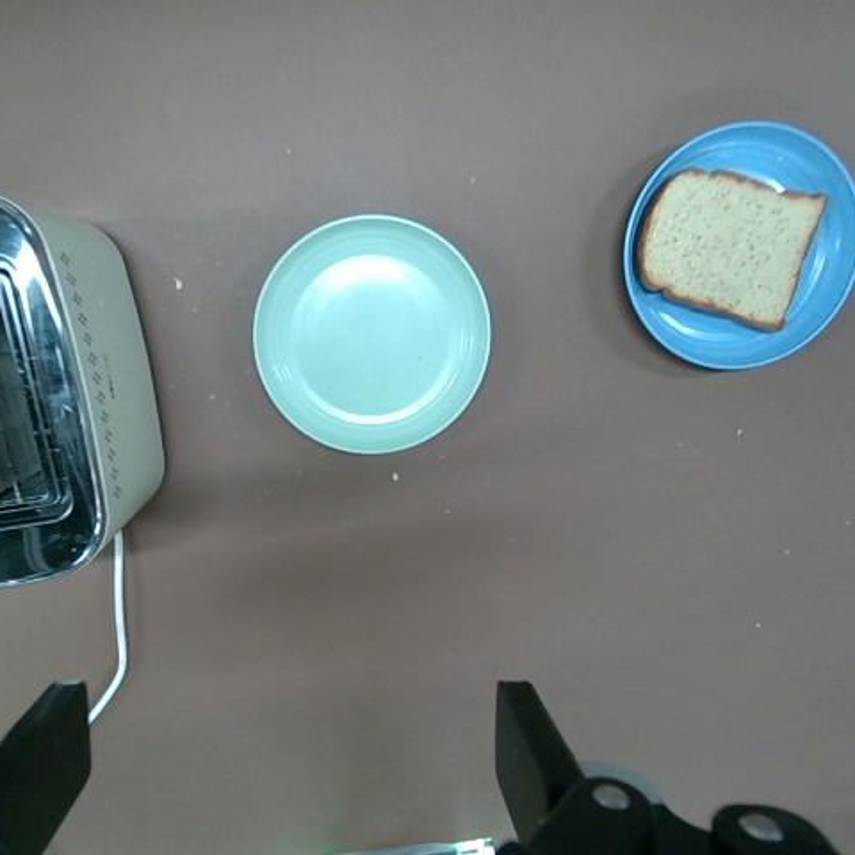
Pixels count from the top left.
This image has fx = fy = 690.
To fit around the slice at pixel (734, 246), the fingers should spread 13.6 centimeters.
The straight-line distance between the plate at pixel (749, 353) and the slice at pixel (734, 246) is 9.3 centimeters.
